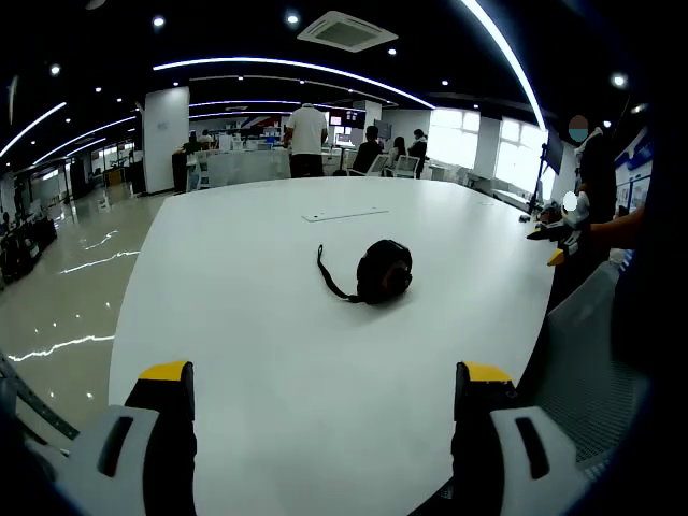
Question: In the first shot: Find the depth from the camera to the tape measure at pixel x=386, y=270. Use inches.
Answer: 11.7 inches

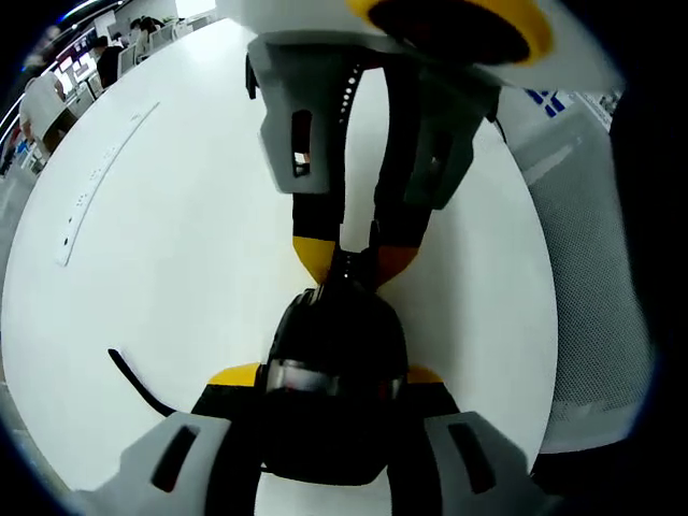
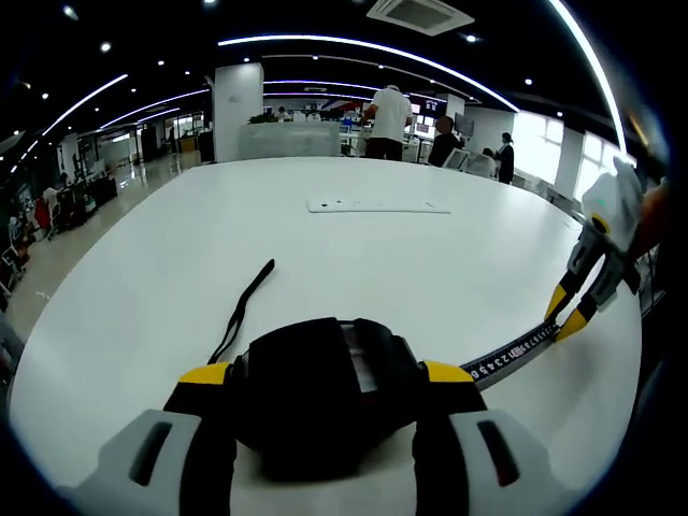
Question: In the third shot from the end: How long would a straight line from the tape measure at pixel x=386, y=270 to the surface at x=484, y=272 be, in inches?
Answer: 12.0 inches

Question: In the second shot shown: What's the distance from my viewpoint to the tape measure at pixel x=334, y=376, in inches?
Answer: 2.2 inches

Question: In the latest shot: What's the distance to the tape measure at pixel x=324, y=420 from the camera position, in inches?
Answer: 2.2 inches

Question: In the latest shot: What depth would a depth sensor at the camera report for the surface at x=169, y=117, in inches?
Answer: 149.7 inches

